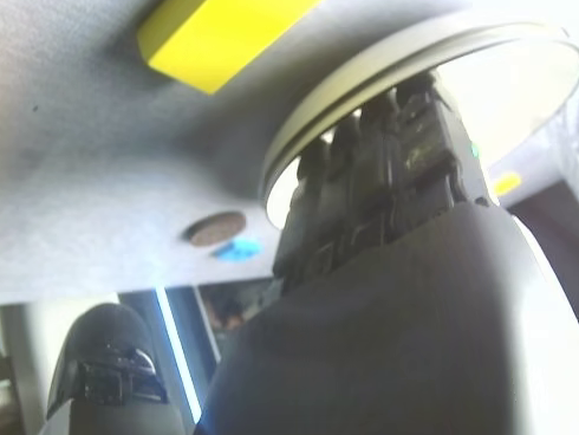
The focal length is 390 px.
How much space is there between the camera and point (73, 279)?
0.294 m

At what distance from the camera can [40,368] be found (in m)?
0.557

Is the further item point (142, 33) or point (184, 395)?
point (184, 395)

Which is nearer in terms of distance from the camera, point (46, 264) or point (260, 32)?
point (260, 32)

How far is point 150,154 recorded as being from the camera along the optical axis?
19.3cm

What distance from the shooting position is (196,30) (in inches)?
4.76

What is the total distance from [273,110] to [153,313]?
0.540 meters

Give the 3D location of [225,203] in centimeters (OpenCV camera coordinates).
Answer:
(-4.5, -1.0, 27.5)

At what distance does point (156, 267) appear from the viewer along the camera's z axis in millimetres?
338

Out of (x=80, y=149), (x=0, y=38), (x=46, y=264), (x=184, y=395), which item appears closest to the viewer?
(x=0, y=38)

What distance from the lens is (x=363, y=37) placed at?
17.2cm

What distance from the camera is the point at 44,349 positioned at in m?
0.567

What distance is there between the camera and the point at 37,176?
17.9 centimetres

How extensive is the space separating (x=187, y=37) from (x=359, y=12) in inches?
3.01

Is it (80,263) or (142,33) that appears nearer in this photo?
(142,33)

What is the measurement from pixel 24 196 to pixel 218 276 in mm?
261

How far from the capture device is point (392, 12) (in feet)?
0.544

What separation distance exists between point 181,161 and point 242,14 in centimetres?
10.2

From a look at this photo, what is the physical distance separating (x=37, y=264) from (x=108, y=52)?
0.564 feet

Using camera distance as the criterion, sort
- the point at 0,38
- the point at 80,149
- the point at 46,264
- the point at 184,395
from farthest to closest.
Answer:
the point at 184,395 > the point at 46,264 > the point at 80,149 > the point at 0,38

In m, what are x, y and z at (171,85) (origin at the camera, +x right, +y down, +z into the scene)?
(-0.047, -0.053, 0.158)

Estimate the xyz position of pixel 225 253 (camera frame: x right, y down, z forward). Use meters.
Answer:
(-0.058, 0.033, 0.358)

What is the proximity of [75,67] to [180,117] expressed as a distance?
4.8cm
